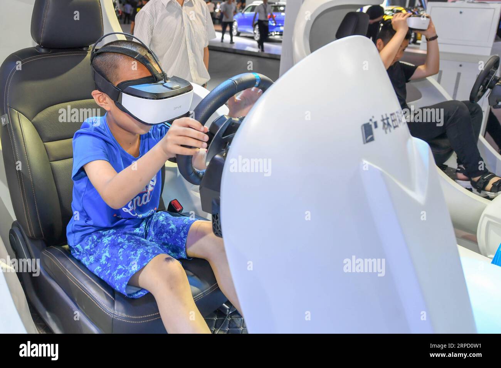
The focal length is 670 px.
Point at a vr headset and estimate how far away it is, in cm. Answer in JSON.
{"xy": [145, 90], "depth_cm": 184.1}
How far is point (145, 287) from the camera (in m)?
1.89
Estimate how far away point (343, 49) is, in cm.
155.8
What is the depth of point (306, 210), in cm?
148.0
